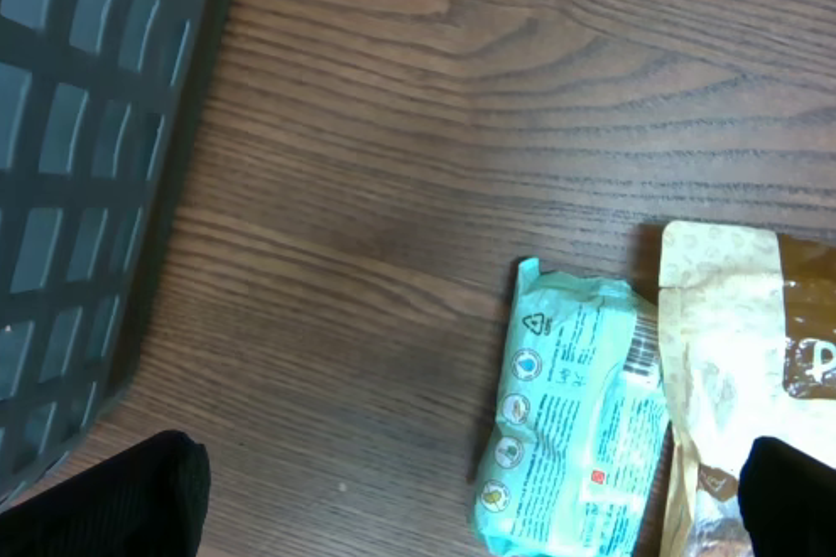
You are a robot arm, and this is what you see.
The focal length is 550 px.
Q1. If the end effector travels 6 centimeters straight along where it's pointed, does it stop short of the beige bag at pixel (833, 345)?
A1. Yes.

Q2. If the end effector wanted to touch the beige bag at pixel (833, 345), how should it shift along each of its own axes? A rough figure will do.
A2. Right 13 centimeters, down 4 centimeters, forward 10 centimeters.

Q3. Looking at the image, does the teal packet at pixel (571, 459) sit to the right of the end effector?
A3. Yes.

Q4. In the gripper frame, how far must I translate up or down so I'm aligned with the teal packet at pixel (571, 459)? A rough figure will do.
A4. Down 10 centimeters.

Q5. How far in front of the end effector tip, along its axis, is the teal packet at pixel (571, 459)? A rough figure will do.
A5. Approx. 10 centimeters.

